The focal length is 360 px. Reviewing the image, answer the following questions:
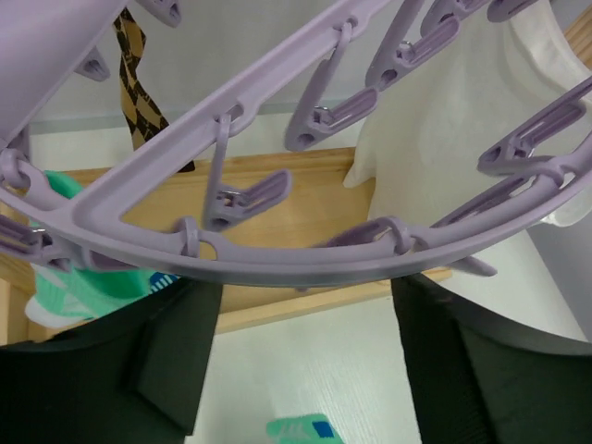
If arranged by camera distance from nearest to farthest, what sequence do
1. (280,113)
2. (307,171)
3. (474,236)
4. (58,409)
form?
1. (58,409)
2. (474,236)
3. (307,171)
4. (280,113)

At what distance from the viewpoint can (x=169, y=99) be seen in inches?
22.96

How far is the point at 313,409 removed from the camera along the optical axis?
1.497 feet

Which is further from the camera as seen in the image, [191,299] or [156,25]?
[156,25]

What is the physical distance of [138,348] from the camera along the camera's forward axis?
7.9cm

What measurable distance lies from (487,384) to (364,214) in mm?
531

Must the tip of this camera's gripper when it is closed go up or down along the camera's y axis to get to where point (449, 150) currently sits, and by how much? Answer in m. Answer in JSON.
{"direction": "up", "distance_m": 0.095}

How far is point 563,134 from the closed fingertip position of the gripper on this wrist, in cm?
23.1

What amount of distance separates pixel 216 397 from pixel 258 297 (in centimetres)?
13.3

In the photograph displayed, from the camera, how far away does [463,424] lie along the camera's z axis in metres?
0.08

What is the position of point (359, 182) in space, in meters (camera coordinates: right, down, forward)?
(0.097, -0.066, 0.601)

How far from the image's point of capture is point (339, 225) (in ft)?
1.90

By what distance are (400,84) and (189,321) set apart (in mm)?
399

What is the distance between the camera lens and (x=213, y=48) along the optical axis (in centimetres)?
52.4

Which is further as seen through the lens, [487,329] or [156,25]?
[156,25]

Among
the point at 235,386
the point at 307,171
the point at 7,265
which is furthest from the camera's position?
the point at 307,171

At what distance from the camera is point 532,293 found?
60.8 cm

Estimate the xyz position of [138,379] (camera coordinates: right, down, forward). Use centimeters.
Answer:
(-3.6, 3.5, 7.9)

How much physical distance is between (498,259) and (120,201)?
657 millimetres

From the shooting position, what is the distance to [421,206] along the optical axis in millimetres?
424

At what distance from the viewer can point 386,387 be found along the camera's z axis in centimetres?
48.8

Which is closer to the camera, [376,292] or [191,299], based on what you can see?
[191,299]

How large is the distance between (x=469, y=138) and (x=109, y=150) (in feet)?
1.64

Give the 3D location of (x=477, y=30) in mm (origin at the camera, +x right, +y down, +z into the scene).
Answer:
(158, -172, 320)

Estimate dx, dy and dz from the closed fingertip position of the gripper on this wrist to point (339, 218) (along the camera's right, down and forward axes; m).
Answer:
(0.062, -0.025, 0.430)

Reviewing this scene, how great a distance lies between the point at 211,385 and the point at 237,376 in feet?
0.11

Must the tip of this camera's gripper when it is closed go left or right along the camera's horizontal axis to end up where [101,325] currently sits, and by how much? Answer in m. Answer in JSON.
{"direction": "left", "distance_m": 0.048}
